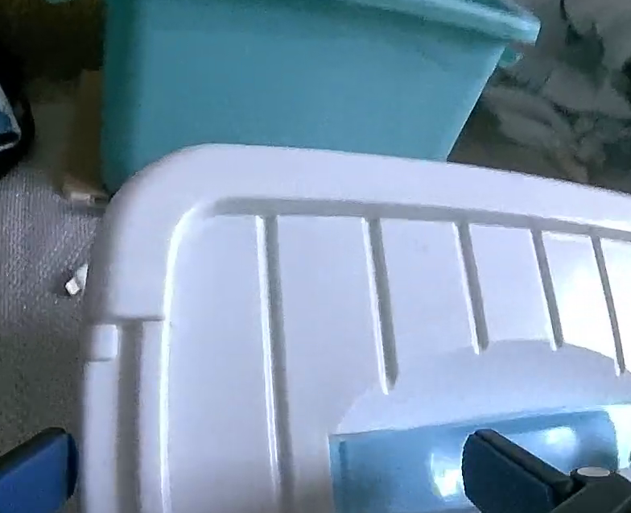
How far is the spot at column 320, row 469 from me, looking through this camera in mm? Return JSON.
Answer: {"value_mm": 145}
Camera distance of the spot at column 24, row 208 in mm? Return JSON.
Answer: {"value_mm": 312}
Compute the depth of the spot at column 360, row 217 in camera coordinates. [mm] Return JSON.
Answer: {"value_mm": 177}
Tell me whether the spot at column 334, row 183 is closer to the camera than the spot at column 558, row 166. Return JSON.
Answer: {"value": true}
